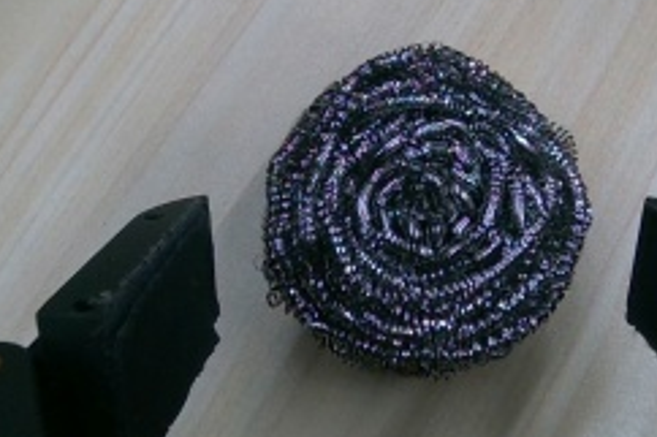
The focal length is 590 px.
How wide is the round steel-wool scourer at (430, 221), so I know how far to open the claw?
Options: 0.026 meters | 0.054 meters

0.054 meters

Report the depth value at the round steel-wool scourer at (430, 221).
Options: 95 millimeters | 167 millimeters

95 millimeters

